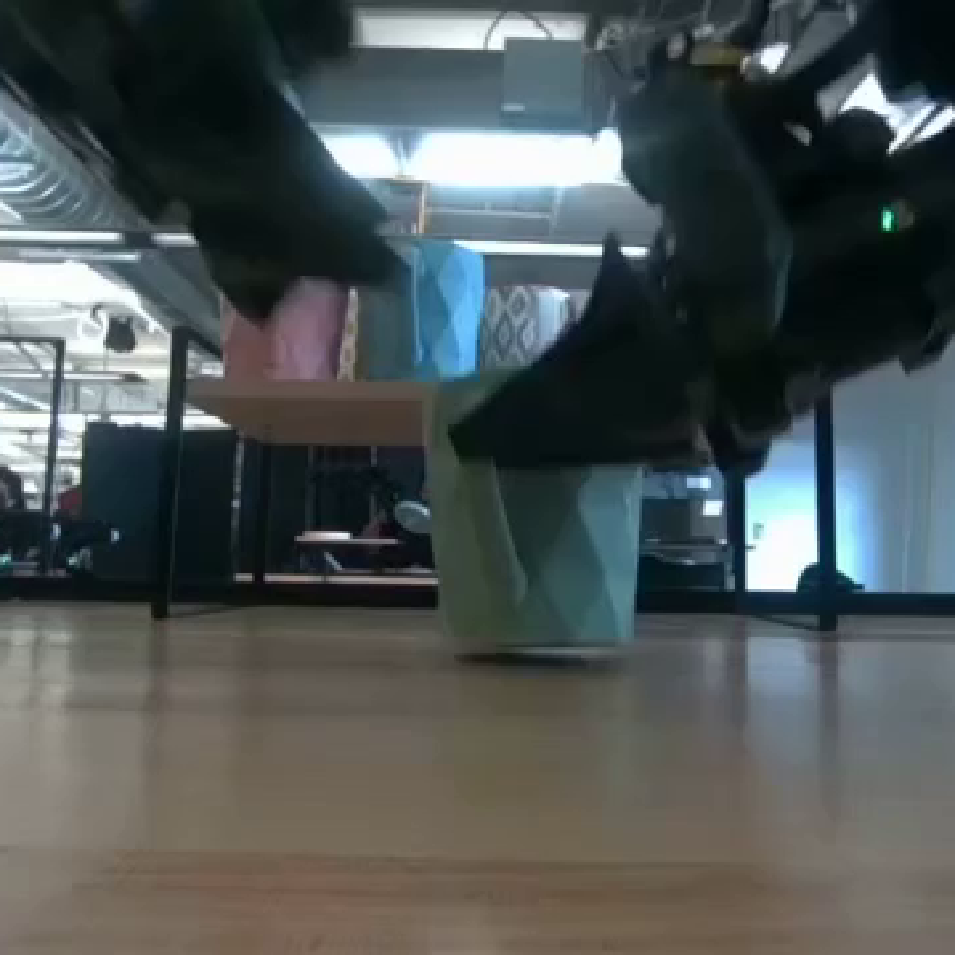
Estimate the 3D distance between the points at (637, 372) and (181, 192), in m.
0.151
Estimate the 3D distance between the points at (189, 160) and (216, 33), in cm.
3.7
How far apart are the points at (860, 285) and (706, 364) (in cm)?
6.8
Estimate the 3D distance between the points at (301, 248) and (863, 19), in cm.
18.5
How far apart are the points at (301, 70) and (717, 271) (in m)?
0.228
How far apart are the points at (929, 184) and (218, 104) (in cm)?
20.8
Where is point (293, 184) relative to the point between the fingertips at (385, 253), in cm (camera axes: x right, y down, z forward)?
-2.6, -1.7, -1.4
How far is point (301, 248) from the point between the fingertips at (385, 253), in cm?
3.9
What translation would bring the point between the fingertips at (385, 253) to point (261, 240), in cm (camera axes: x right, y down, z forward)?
-4.7, -1.2, 2.8
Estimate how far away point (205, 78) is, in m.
0.258
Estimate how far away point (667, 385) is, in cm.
22.7
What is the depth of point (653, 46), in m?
0.252
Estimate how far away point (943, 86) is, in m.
0.241
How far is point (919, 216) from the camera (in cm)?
22.6
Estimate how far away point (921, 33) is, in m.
0.228
